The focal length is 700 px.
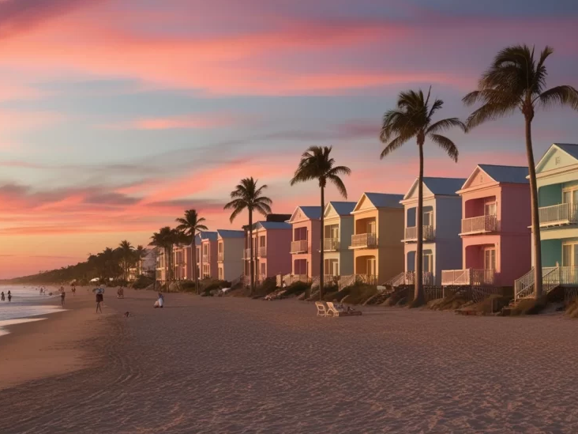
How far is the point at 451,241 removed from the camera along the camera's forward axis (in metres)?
46.9

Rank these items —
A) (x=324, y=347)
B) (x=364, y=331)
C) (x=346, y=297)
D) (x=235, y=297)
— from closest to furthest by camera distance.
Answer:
(x=324, y=347) → (x=364, y=331) → (x=346, y=297) → (x=235, y=297)

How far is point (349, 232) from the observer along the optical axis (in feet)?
200

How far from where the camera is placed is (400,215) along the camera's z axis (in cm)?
5395

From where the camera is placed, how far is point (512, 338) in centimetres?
2002

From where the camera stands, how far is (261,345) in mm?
19898

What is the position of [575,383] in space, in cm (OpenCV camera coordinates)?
(493, 287, 1188)

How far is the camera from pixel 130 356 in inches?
733

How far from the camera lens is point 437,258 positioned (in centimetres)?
4682

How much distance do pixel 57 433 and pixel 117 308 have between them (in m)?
43.9

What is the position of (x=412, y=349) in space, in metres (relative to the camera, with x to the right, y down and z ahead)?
(3.17, 3.40, 17.84)

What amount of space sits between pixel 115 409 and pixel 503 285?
31.5m

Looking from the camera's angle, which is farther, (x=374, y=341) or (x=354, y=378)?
(x=374, y=341)

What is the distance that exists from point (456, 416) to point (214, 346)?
37.7ft

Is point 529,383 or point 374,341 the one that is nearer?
point 529,383

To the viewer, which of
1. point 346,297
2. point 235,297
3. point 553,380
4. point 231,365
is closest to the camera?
point 553,380

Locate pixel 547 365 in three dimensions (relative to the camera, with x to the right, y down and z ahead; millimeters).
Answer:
(5322, 3056, 14222)

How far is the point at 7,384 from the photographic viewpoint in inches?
567

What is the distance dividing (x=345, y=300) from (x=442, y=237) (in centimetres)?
788

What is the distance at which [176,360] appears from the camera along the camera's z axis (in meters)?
17.0

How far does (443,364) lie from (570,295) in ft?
66.9

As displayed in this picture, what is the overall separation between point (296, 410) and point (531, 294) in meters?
25.6

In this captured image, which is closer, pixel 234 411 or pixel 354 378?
pixel 234 411
